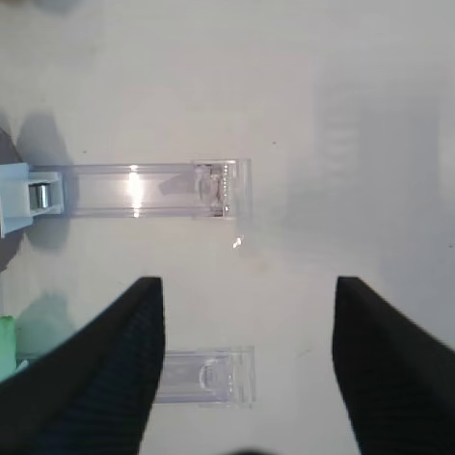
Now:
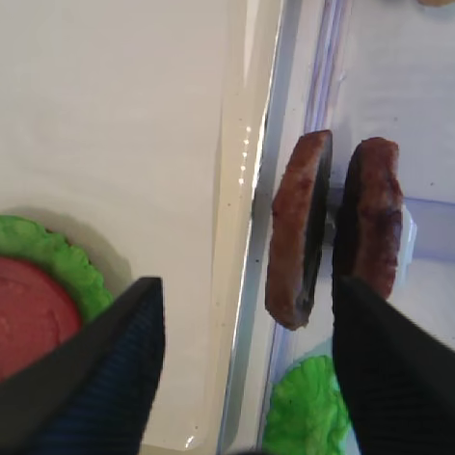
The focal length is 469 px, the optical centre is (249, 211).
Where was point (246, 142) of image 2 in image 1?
out of view
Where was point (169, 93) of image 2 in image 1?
out of view
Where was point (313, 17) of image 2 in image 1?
out of view
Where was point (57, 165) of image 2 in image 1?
out of view
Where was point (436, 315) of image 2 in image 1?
[115, 266]
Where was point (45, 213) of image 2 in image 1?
out of view
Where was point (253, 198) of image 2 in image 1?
out of view
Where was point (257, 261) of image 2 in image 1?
out of view
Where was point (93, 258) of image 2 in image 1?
out of view
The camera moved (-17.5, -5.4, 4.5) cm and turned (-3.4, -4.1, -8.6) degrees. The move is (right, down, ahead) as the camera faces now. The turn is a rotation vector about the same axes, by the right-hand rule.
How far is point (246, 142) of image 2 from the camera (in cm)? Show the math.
Same point in image 1: out of view, so can't triangulate
Estimated depth ≈ 26.6 cm
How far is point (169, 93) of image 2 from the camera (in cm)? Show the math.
Same point in image 1: out of view, so can't triangulate
Estimated depth ≈ 26.6 cm
